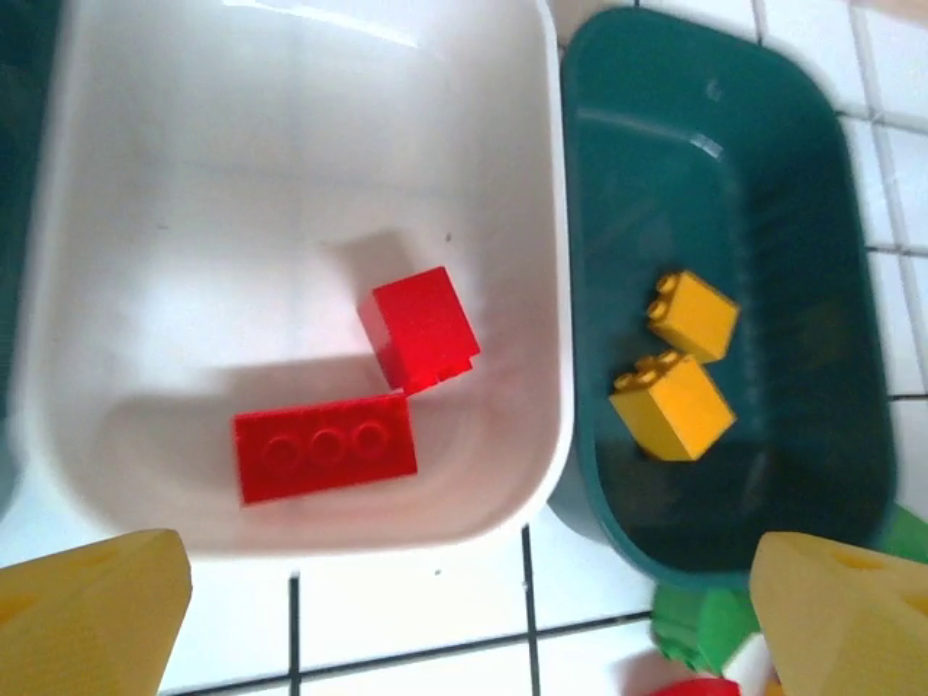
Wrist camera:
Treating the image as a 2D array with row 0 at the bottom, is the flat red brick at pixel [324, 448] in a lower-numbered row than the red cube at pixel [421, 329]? Yes.
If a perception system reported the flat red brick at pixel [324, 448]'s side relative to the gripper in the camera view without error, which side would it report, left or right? Left.
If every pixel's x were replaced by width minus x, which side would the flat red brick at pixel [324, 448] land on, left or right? Right.
